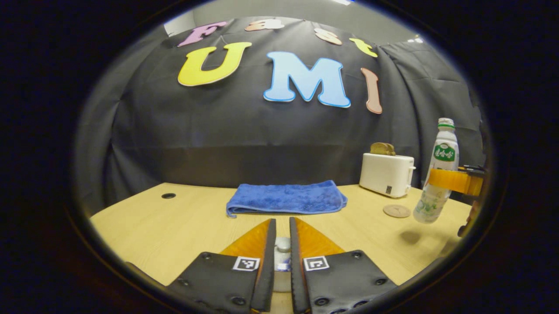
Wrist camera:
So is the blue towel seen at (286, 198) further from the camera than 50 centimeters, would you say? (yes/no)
No
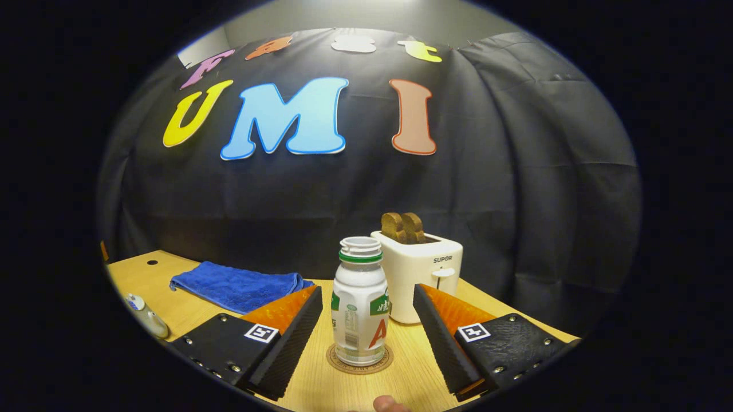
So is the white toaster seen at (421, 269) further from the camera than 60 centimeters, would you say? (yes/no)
No
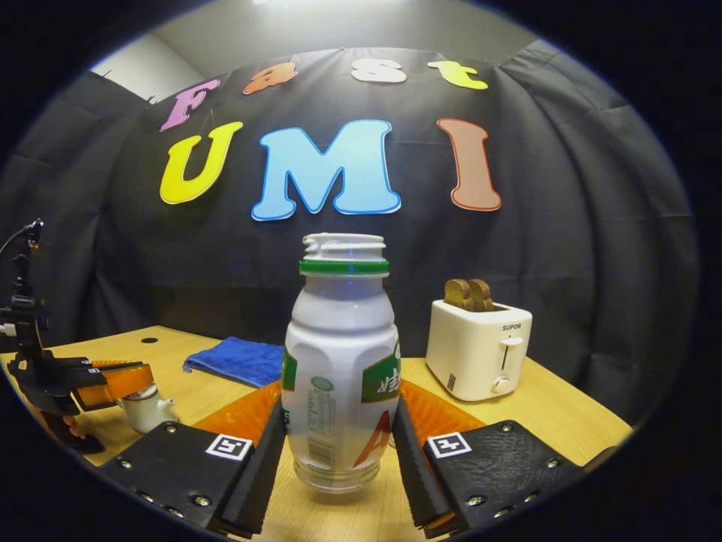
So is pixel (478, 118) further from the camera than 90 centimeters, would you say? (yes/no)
No
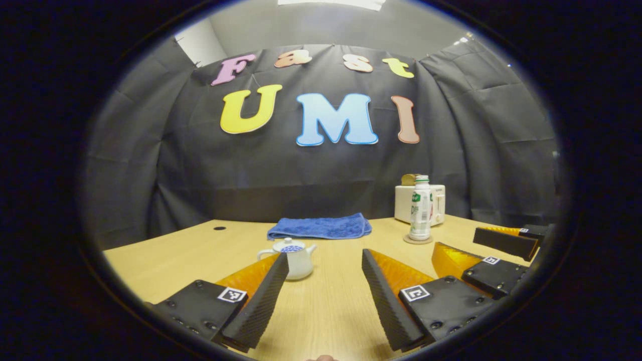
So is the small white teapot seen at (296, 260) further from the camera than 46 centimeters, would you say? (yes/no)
No
